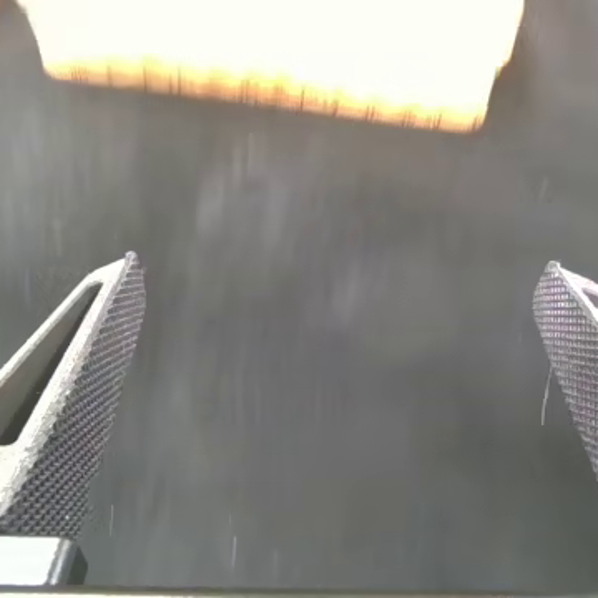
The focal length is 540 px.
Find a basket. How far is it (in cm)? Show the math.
Pixel: (268, 67)
Endpoints: (45, 66), (500, 66)
Apparent size = 500 − 45 = 455 px
Physical size ≈ 38.4 cm
Distance = focal length × physical size / apparent size = 540 × 38.4 / 455 = 45.6 cm
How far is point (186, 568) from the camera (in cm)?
27.8
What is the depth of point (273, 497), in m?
0.297
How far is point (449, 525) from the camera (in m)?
0.290
